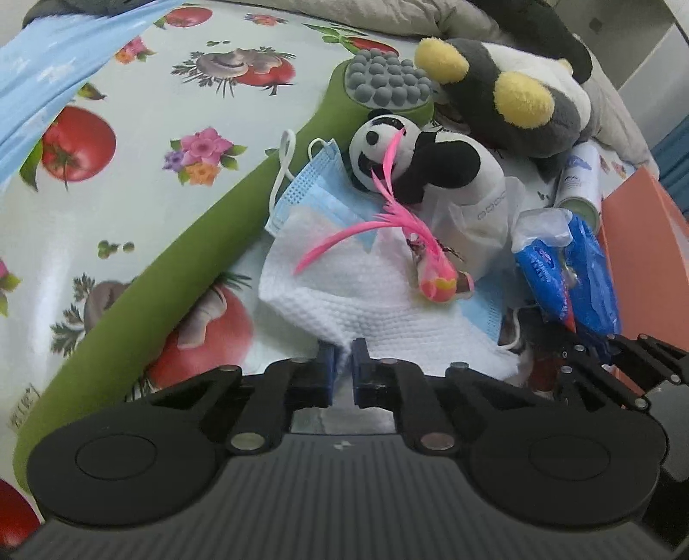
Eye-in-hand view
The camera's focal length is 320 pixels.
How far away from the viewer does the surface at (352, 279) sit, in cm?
roughly 16 cm
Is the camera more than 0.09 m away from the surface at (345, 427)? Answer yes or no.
yes
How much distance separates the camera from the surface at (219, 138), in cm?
roughly 22 cm
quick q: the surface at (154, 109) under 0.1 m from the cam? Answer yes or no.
no
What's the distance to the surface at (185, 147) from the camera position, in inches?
roughly 8 in
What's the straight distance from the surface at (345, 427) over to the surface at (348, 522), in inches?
roughly 4 in
